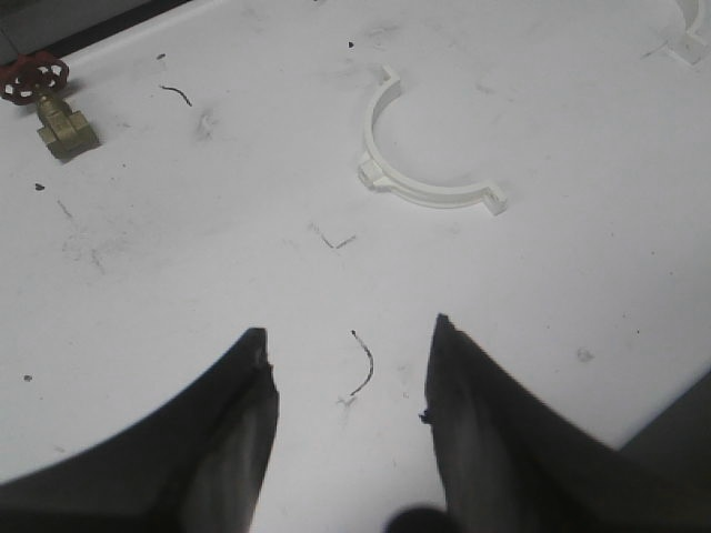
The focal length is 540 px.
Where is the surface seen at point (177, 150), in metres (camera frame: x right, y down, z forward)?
(-0.138, -0.070, 0.421)

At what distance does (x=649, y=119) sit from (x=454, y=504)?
1.394ft

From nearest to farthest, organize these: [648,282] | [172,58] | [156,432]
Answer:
[156,432] < [648,282] < [172,58]

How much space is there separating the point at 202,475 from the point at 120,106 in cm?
42.9

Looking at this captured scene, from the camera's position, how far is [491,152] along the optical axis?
422 mm

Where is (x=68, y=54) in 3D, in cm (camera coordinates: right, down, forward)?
(-24.3, -15.8, 46.3)

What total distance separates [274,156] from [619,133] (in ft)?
0.89

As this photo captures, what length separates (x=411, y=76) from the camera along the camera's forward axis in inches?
17.96

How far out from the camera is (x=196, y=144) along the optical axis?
0.42 meters

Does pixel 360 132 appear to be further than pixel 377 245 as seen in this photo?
Yes

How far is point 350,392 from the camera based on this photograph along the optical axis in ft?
1.12

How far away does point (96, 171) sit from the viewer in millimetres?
412

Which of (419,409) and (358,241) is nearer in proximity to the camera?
(419,409)

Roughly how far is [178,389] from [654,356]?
30.2cm

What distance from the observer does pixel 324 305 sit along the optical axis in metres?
0.37

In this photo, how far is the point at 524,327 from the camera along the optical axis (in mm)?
360

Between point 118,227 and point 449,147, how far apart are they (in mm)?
253

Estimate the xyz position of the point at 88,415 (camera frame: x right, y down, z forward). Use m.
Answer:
(-0.163, 0.105, 0.333)

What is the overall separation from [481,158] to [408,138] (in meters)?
0.06

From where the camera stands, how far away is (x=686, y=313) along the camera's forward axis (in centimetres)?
36.5

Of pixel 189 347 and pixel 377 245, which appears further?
pixel 377 245

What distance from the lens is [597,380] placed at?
1.130 ft

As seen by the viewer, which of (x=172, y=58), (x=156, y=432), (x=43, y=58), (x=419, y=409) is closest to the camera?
(x=156, y=432)
